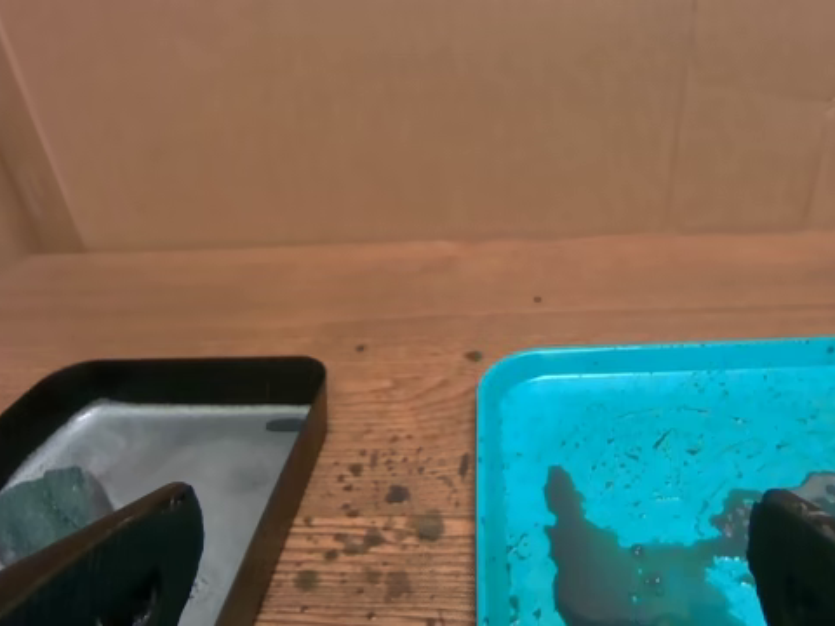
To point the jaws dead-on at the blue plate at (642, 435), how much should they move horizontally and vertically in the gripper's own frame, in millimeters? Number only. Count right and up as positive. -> [99, -139]
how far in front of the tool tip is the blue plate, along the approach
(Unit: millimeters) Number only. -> 198
